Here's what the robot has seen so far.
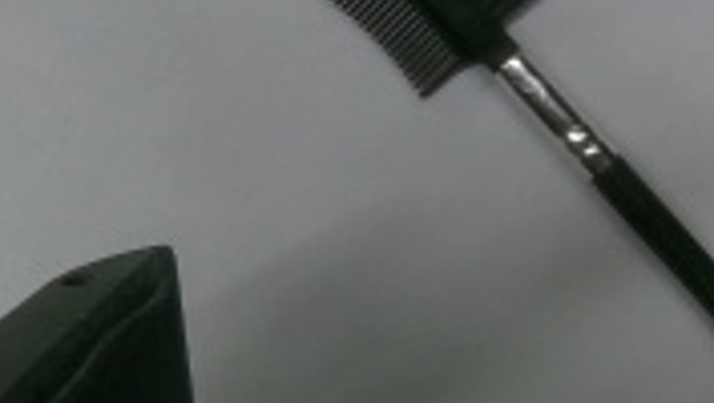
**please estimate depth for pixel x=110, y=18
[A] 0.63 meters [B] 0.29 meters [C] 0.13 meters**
[C] 0.13 meters

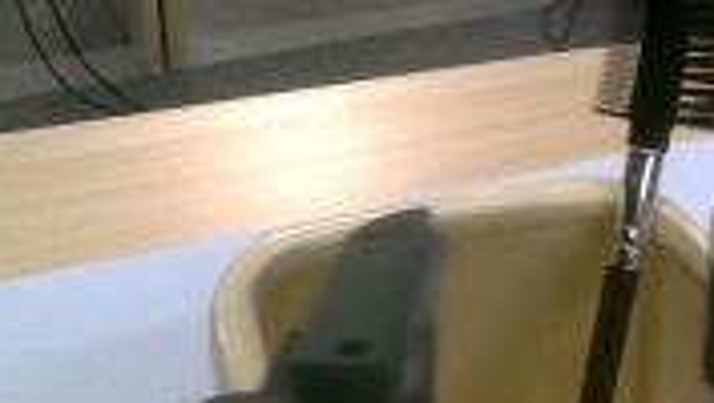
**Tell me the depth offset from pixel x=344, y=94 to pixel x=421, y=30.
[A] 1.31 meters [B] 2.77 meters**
[A] 1.31 meters

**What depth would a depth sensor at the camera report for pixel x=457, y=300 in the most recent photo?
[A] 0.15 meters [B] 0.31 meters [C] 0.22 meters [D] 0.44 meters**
[A] 0.15 meters

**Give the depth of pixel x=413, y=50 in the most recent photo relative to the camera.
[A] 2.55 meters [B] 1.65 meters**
[B] 1.65 meters

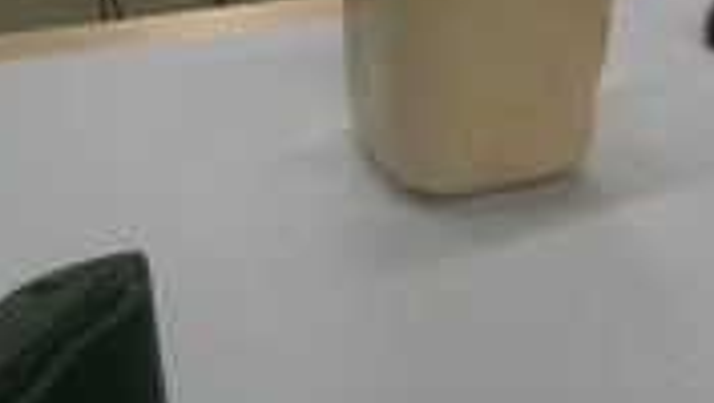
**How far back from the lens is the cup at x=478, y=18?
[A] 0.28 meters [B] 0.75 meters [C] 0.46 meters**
[A] 0.28 meters

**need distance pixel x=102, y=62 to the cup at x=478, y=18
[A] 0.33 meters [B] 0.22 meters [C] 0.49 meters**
[B] 0.22 meters

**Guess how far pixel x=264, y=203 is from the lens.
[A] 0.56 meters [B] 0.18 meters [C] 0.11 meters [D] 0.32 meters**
[D] 0.32 meters

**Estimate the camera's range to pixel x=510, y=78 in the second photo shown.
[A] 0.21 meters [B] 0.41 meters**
[B] 0.41 meters

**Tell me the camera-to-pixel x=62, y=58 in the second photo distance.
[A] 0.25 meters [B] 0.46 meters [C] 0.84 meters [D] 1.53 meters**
[D] 1.53 meters

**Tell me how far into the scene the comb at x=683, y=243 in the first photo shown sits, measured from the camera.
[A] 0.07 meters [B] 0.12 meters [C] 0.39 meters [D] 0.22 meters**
[B] 0.12 meters

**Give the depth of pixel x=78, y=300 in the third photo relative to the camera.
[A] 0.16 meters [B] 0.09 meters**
[B] 0.09 meters

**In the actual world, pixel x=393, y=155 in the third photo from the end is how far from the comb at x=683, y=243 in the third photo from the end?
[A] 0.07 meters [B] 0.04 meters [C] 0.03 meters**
[B] 0.04 meters

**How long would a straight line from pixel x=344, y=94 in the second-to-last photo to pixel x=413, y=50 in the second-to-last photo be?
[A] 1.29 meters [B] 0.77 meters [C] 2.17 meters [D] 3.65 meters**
[A] 1.29 meters

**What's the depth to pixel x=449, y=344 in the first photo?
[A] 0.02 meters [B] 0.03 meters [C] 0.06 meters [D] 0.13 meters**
[D] 0.13 meters

